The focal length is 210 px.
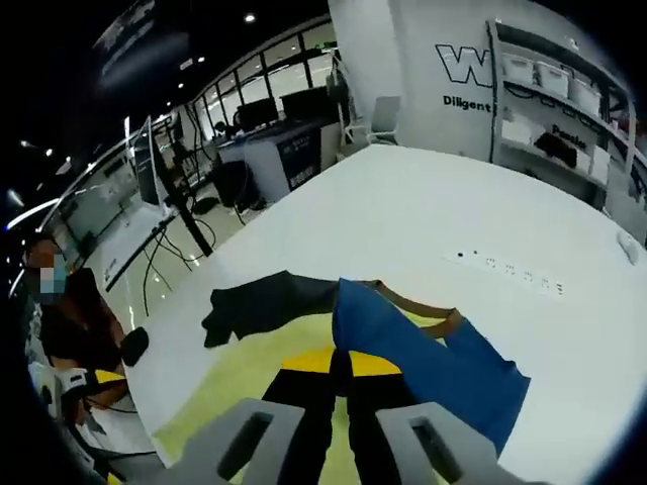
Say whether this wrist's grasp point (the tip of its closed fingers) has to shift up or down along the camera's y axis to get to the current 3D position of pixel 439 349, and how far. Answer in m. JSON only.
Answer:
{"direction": "down", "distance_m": 0.057}

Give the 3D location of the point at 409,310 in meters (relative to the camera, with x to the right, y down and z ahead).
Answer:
(0.100, 0.078, 0.268)

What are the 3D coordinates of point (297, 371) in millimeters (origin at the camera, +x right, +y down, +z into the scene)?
(-16, 50, 80)

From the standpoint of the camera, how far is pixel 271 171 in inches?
75.71

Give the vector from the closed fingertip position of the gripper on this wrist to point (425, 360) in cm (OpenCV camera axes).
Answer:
(8.7, 6.2, 6.9)

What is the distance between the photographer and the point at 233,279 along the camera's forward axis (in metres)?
0.373

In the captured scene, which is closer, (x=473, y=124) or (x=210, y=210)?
(x=473, y=124)

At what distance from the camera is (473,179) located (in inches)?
20.87

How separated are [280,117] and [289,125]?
4.372ft

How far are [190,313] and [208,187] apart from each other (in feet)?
12.443

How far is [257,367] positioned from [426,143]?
2562 millimetres

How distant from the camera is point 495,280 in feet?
0.897

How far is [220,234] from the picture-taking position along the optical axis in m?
1.932

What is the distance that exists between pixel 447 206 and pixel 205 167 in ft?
15.601

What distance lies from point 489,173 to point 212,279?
868mm

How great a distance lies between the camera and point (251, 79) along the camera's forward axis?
2.996m

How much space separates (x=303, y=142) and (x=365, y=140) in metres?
0.665

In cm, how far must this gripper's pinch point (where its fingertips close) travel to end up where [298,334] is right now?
15.6

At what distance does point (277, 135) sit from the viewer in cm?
166.9

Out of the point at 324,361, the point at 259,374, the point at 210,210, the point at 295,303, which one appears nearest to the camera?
the point at 324,361

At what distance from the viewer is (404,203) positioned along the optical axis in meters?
0.468

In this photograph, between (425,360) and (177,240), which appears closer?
(425,360)

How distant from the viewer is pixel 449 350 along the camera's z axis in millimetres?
214

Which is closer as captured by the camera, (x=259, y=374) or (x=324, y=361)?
(x=324, y=361)

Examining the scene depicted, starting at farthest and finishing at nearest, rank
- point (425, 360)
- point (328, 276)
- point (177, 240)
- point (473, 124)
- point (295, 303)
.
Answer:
point (177, 240), point (473, 124), point (328, 276), point (295, 303), point (425, 360)

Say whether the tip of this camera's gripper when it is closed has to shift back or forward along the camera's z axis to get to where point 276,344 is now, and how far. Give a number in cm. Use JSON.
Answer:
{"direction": "forward", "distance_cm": 12.7}

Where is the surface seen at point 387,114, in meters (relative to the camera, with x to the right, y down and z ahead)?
(0.483, -1.279, 1.626)
